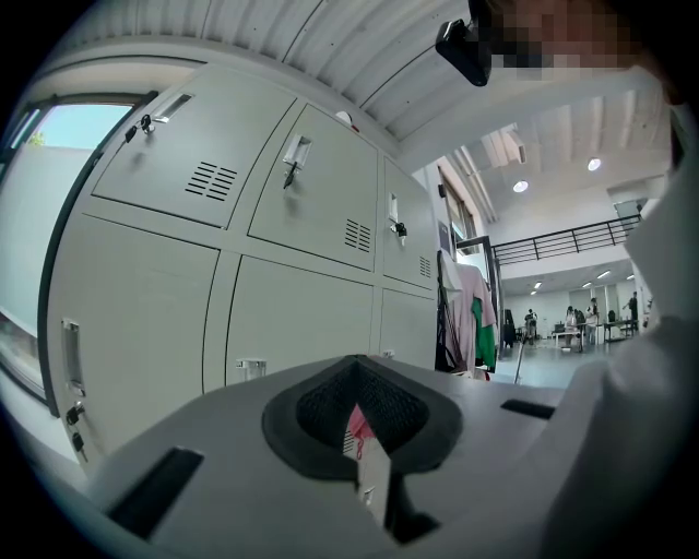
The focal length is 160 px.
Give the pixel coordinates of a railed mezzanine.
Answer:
[580, 238]

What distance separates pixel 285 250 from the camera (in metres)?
0.256

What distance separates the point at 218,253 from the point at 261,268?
6.5 cm

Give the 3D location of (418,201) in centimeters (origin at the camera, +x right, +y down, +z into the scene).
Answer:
(26.0, -29.4, 57.3)

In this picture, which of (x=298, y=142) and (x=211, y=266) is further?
(x=298, y=142)

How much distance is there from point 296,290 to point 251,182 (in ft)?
0.650

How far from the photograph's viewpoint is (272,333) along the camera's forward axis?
227 mm

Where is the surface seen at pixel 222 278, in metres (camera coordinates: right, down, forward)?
(-0.177, 0.001, 0.194)

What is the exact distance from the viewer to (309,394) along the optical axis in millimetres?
65

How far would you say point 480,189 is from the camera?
345.8cm

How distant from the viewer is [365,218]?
1.242 feet

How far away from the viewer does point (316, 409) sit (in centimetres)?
6.7

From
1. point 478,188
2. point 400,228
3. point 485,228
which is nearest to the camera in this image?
point 400,228

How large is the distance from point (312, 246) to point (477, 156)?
4.695m

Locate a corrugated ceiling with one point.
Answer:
(318, 43)

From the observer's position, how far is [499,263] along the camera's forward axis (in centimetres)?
367.7

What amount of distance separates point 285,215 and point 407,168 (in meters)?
1.528

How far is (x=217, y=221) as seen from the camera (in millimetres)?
195

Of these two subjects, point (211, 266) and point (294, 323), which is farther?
point (294, 323)
